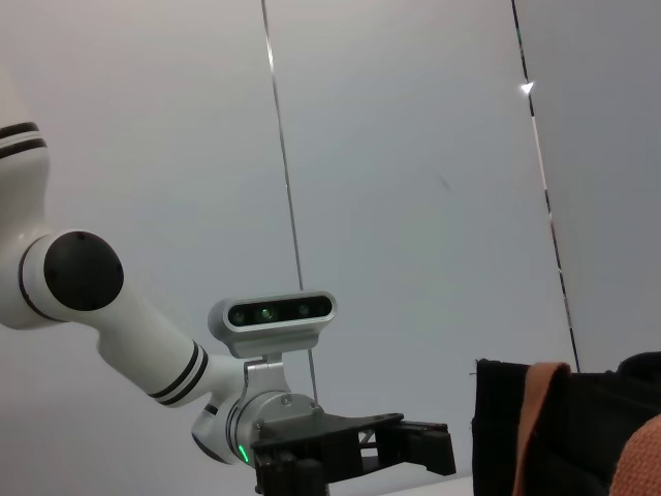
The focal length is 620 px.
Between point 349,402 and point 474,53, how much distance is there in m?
0.525

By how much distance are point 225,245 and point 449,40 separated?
0.434 m

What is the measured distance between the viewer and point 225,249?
813 millimetres

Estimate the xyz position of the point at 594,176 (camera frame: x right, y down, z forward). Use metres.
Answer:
(0.335, -0.096, 0.824)

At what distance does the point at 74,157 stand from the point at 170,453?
1.264ft

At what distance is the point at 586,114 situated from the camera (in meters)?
0.824

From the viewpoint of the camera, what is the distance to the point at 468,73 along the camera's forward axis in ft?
2.964

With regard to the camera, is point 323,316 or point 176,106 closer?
point 323,316

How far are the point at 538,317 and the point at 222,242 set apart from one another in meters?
0.454

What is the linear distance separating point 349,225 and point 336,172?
75 mm

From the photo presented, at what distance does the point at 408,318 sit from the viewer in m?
0.857

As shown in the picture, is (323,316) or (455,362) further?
(455,362)

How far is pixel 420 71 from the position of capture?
34.99 inches

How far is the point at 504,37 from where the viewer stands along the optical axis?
36.23 inches

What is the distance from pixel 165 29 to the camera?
2.694ft

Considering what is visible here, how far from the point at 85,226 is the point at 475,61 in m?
0.580

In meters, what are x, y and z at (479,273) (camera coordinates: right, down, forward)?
(0.200, 0.034, 0.881)

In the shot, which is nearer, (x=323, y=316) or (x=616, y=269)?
(x=323, y=316)

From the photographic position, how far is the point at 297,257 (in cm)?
82.8

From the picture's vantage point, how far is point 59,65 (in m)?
0.789

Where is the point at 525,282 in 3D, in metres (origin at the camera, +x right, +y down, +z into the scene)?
(0.266, 0.047, 0.891)
